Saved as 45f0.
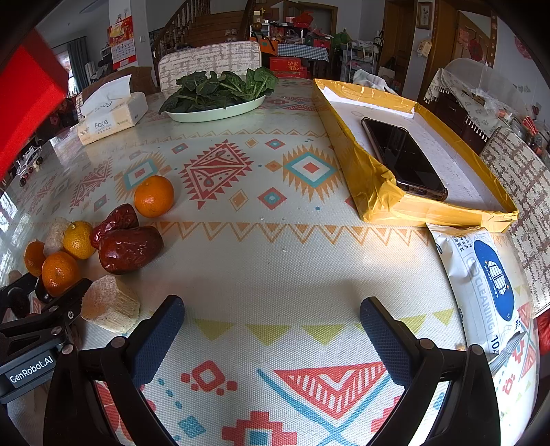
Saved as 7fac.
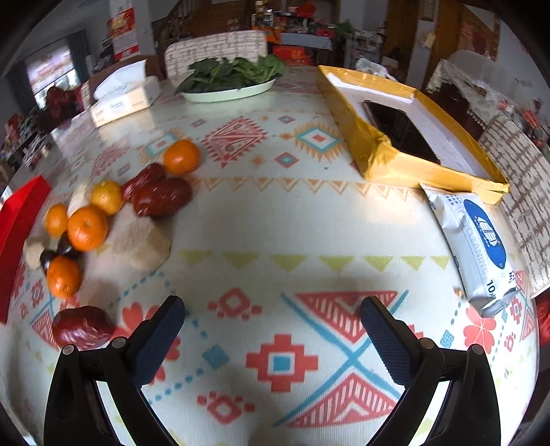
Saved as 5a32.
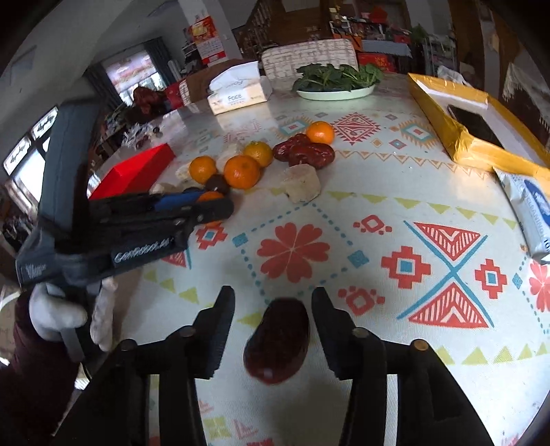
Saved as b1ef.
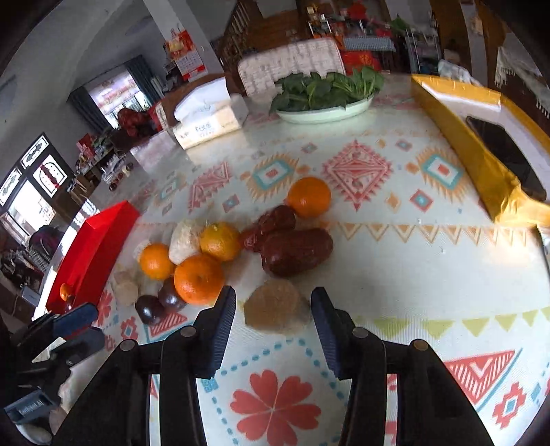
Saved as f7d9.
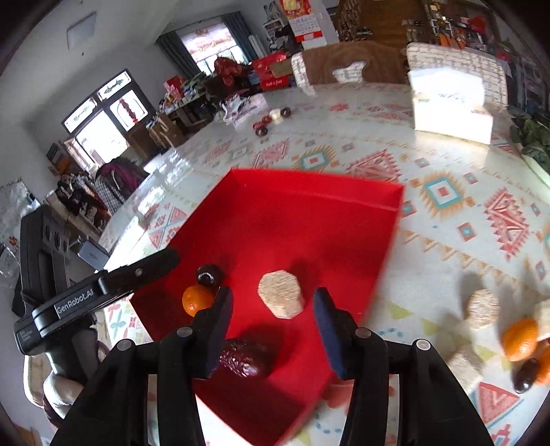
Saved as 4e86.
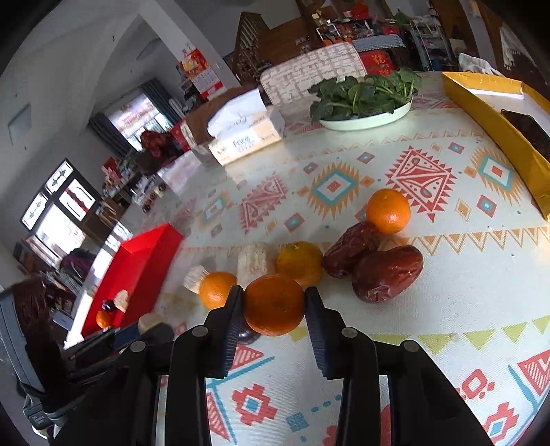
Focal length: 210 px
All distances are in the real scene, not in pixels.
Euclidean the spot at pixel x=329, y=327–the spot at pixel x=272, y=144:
0.35 m
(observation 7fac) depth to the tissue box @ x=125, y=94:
0.26 m
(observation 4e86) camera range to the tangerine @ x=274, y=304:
0.11 m
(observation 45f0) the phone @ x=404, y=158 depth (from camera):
0.19 m
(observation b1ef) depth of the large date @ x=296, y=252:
0.13 m
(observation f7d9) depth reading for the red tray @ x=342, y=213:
0.21 m
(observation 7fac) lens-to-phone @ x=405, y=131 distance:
0.21 m
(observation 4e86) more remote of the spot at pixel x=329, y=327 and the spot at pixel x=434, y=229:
The spot at pixel x=434, y=229
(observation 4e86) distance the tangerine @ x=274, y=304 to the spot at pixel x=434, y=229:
0.13 m
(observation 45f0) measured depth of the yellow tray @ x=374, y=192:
0.13 m
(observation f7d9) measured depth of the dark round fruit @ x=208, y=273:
0.20 m
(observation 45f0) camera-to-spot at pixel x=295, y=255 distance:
0.14 m
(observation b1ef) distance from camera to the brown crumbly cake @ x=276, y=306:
0.11 m
